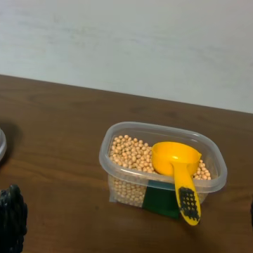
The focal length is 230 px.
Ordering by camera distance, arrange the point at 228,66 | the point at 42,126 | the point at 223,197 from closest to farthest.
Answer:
the point at 223,197 → the point at 42,126 → the point at 228,66

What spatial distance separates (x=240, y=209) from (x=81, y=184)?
0.751 feet

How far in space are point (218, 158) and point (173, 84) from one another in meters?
0.343

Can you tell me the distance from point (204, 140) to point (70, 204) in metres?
0.206

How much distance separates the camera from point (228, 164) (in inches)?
16.22

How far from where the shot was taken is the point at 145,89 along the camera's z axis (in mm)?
617

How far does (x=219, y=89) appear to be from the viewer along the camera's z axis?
1.982 ft

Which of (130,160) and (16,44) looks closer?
(130,160)

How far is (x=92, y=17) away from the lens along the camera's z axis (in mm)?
535

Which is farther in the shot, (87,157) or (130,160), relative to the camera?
(87,157)

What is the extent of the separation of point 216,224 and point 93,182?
0.575 ft

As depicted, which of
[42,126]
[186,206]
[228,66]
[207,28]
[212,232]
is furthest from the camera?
[228,66]

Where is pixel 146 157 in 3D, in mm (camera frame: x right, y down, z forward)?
(28, 43, 311)

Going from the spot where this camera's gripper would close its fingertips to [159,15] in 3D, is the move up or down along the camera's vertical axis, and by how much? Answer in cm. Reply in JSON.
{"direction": "up", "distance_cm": 29.3}

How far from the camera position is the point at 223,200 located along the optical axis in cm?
33.1

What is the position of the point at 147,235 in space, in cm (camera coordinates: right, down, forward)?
(2.6, 12.9, 26.9)

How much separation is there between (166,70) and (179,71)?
0.033m

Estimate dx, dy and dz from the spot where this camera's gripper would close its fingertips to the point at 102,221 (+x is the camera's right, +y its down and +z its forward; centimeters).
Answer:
(-3.2, 8.1, 18.2)

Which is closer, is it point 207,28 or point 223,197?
point 223,197

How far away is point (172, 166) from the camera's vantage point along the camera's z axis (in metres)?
0.277

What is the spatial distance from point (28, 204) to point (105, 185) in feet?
0.331

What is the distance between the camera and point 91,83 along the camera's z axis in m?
0.617

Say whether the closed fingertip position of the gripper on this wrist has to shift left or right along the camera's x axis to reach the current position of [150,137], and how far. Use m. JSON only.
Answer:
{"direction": "right", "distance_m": 0.033}

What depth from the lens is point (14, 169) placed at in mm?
334

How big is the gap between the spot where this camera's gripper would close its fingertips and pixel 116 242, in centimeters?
18.9

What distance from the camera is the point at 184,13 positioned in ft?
1.704

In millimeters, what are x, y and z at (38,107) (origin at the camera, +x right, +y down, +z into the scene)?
(-189, -40, 496)
